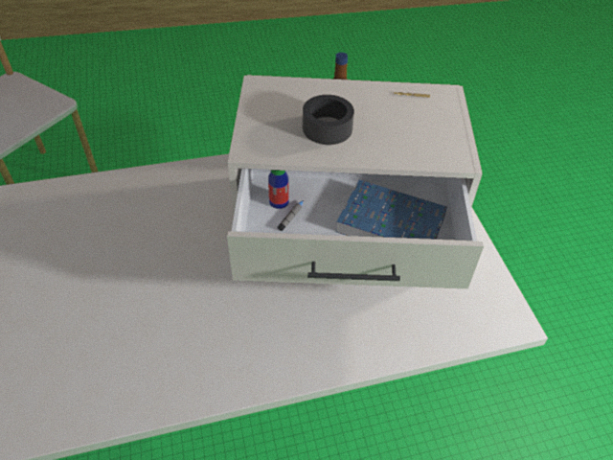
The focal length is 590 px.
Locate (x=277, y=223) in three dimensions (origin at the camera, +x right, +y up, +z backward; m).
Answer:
(-0.062, 0.013, -1.256)

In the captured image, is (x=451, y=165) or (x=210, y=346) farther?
(x=210, y=346)

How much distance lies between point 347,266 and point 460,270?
214 mm

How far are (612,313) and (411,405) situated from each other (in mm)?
988

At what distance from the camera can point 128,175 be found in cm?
158.2

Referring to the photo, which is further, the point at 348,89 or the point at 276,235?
the point at 348,89

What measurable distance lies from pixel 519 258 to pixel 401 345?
1573mm

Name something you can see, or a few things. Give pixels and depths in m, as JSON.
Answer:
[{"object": "bottle", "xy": [279, 189], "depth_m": 1.239}, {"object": "book", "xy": [389, 214], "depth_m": 1.234}, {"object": "marker", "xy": [289, 216], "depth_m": 1.251}]

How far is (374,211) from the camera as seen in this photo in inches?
48.76

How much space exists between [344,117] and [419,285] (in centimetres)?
36.6

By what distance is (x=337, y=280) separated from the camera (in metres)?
1.145

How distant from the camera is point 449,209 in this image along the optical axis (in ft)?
4.237

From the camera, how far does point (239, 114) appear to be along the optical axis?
1.263 metres

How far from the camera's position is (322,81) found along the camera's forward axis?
4.422ft

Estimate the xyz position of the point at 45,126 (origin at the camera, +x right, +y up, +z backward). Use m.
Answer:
(-1.066, 0.425, -2.472)

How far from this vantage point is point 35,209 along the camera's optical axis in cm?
149.8

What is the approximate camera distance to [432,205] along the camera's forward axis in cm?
125.2

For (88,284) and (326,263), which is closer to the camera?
(326,263)
